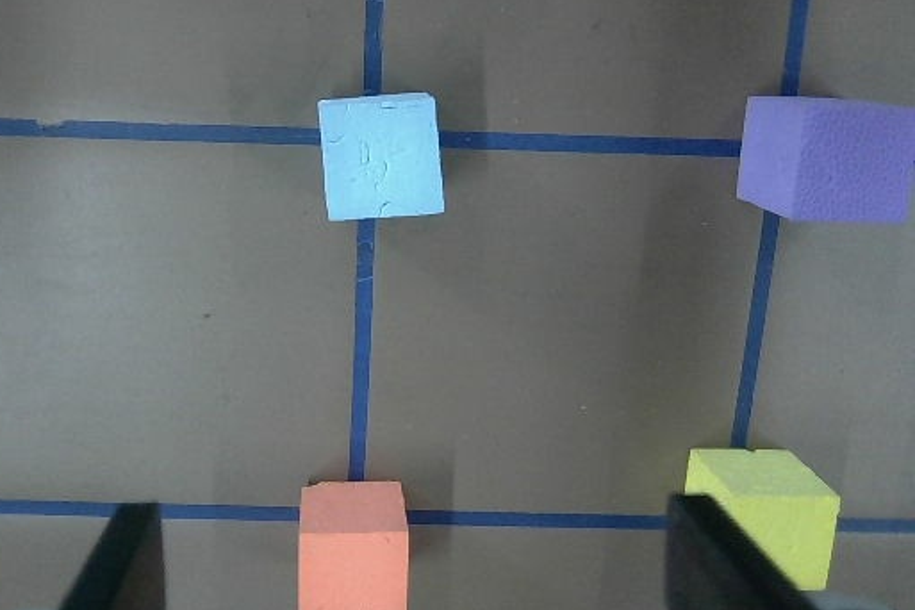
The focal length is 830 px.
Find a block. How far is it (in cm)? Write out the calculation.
Position in the image: (354, 521)
Opposite edges: (300, 554), (407, 554)
Size in pixels = 407 - 300 = 107 px
Real size: about 6.0 cm
Distance from the camera = focal length * real size / size in pixels = 830 * 6.0 / 107 = 46.5 cm
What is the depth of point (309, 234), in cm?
48.7
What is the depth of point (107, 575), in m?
0.12
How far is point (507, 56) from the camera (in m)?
0.47
